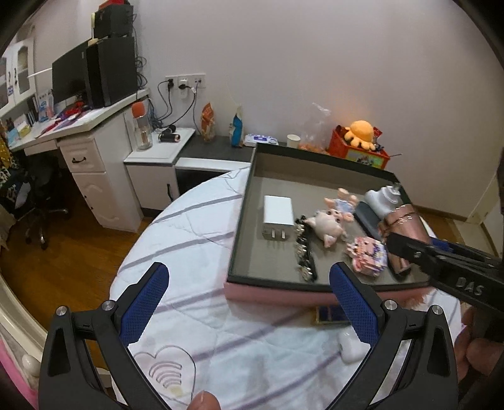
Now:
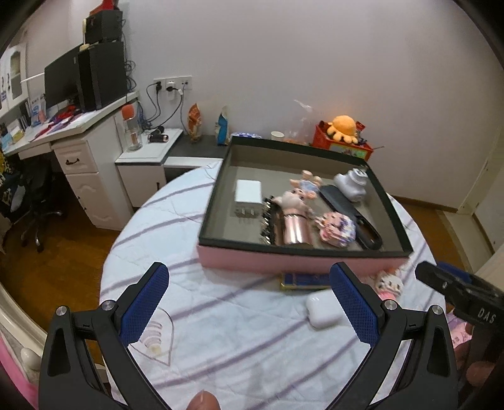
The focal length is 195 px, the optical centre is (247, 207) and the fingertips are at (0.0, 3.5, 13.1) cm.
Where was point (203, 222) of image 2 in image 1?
[232, 251]
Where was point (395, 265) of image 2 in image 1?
[423, 293]
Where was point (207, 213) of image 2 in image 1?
[237, 242]
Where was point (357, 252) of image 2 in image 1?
[391, 285]
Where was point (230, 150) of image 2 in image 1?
[255, 158]
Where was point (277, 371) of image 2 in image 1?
[305, 407]
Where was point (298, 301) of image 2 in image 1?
[330, 335]
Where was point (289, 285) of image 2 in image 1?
[323, 321]
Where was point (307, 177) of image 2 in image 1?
[343, 196]
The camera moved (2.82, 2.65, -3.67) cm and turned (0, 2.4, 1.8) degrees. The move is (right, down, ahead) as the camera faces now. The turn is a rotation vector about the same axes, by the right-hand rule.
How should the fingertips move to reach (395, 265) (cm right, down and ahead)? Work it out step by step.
Match in image 1: (423, 293)
Lens distortion: too large to triangulate
Depth ≈ 20.7 cm
Right of the camera ≈ 21.0 cm
Down from the camera ≈ 8.2 cm
Offset = (right, down, depth) - fingertips = (21.0, 8.2, 20.7) - (0.0, 3.5, 13.1) = (21.0, 4.7, 7.6) cm
Between the fingers? no
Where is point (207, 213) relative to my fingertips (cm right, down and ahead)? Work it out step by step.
Match in image 1: (237, 242)
Lens distortion: small
With the camera's turn undone = (237, 242) rotated by (0, -2.4, -1.8) degrees = (230, 243)
Disparity in y = 243 - 213 = 30 px
Pixels from centre = 243 - 207 = 36 px
Depth = (focal length * move down - pixels from centre * move ahead) / disparity = (195 * 2.65 - 36 * (-3.67)) / 30 = (516.75 - (-132.12)) / 30 = 648.87 / 30 = 21.6 cm
Right of the camera = (x - centre x) * depth / focal length = (207 - 247) * 21.6 / 195 = -4.4 cm
Down from the camera = (y - centre y) * depth / focal length = (213 - 207) * 21.6 / 195 = 0.7 cm
Offset = (right, down, depth) - fingertips = (-4.4, 0.7, 21.6) - (0.0, 3.5, 13.1) = (-4.4, -2.8, 8.5) cm
Between the fingers? no
